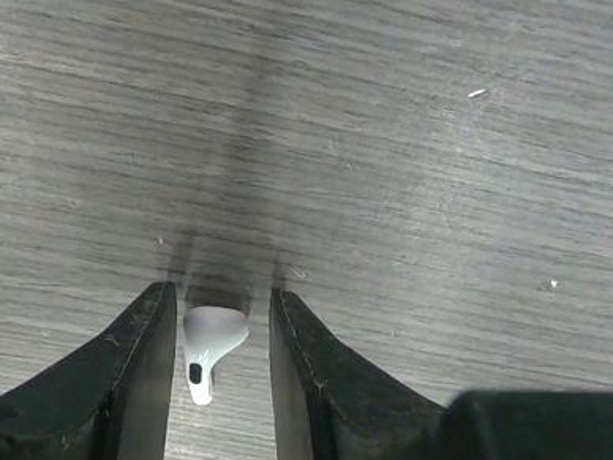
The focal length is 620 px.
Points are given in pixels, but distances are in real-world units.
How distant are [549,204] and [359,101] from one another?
5.1cm

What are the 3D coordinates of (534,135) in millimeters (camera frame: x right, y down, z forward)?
(48, -20, 139)

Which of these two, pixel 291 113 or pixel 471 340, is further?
pixel 471 340

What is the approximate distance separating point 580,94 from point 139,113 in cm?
9.2

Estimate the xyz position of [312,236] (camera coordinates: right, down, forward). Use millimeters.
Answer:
(1, 1, 147)

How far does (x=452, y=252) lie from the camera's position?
0.152m

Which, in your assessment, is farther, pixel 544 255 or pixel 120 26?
pixel 544 255

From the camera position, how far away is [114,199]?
0.454 ft

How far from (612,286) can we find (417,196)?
2.18 inches

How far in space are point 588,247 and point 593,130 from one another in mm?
29

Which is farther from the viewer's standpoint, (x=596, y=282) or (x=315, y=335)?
(x=596, y=282)

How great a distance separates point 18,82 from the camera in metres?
0.124

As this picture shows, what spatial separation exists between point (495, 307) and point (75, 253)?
0.104 m

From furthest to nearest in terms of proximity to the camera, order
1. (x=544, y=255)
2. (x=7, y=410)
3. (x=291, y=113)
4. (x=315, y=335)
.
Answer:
(x=544, y=255) > (x=291, y=113) > (x=315, y=335) > (x=7, y=410)

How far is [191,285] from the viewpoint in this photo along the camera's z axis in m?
0.151

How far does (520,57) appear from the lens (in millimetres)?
131

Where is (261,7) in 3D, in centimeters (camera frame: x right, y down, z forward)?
(-0.9, -4.4, 12.2)

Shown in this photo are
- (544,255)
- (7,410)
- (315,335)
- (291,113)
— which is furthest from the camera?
(544,255)

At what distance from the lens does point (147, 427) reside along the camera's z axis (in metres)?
0.097

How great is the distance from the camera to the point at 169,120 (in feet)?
0.430

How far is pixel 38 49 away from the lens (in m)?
0.122

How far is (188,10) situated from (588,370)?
13.6cm

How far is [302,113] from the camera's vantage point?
0.133m
